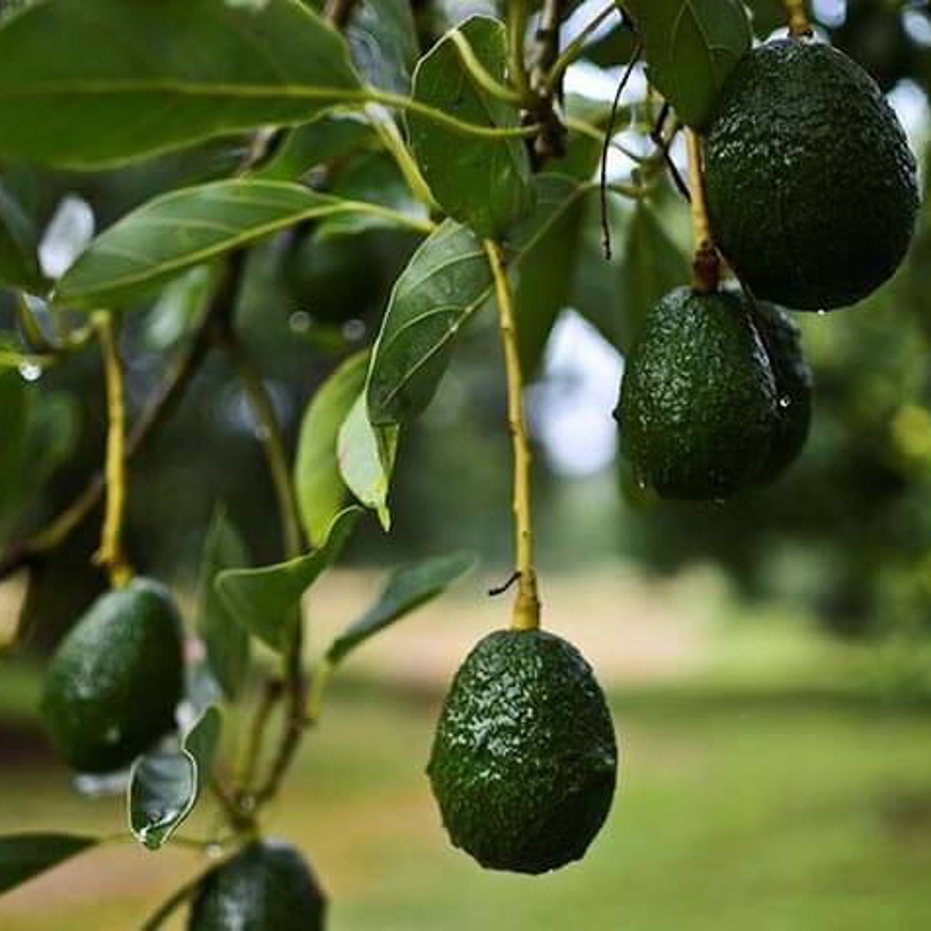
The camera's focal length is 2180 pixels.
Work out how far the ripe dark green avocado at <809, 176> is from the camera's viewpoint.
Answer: 771 mm.
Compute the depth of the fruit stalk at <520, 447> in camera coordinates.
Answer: 799 mm.
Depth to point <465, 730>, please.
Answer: 825 mm.
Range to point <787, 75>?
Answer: 778 mm.
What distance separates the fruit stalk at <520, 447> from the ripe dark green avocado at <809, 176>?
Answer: 141 mm.
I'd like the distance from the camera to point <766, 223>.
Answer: 778 mm.
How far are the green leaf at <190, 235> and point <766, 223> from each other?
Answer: 231 mm.
